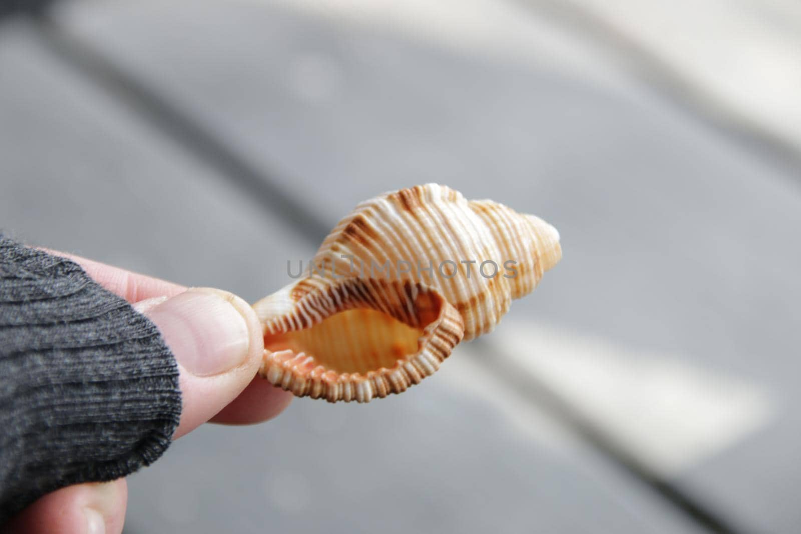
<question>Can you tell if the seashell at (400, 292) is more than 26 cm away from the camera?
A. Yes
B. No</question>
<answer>B</answer>
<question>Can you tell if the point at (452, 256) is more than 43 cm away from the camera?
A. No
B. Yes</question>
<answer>A</answer>
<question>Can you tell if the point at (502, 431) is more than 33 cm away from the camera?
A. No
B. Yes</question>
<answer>A</answer>
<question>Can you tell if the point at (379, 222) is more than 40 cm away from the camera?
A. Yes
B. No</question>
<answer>B</answer>
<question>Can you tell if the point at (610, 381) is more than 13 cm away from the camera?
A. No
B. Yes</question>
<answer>B</answer>
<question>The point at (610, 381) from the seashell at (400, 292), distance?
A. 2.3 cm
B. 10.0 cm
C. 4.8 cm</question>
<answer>B</answer>
